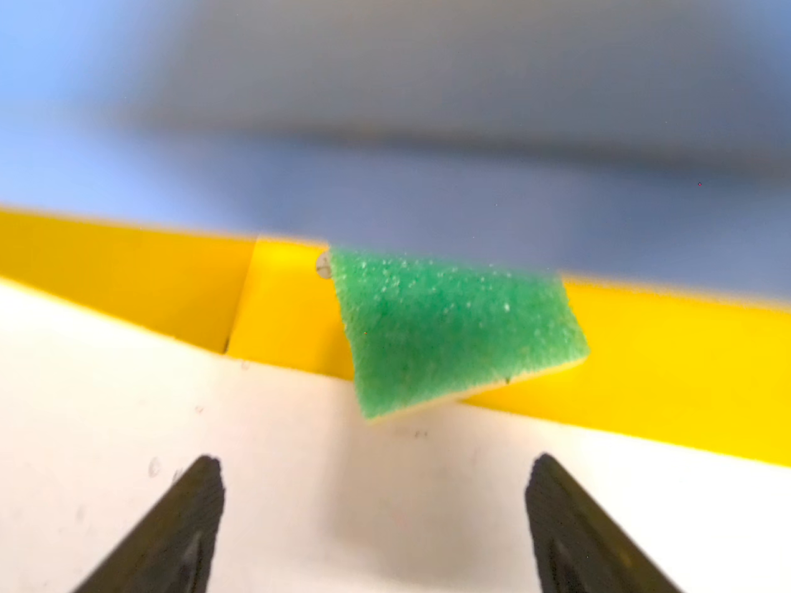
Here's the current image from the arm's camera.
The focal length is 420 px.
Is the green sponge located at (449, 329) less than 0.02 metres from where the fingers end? nope
